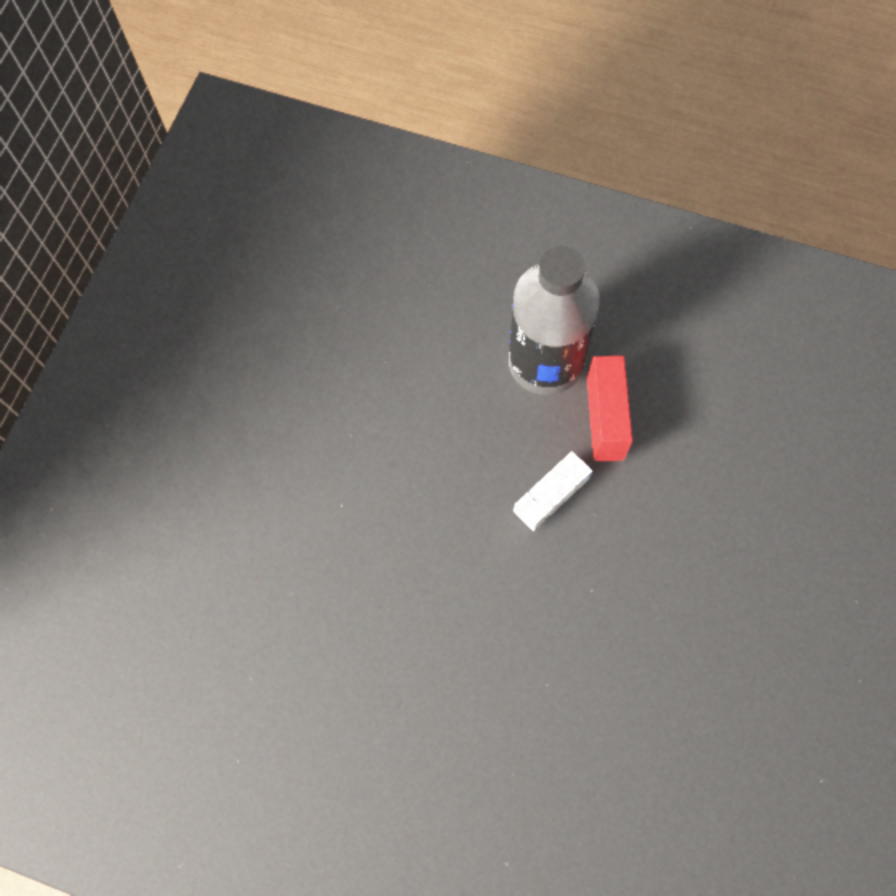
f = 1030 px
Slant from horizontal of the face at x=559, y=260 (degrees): 0
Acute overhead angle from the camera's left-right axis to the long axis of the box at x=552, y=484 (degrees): 43
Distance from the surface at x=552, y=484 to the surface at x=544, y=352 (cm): 10
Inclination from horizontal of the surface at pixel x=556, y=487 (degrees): 1
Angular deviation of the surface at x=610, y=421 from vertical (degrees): 90
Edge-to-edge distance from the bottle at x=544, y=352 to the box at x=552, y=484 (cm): 5
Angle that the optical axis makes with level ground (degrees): 70
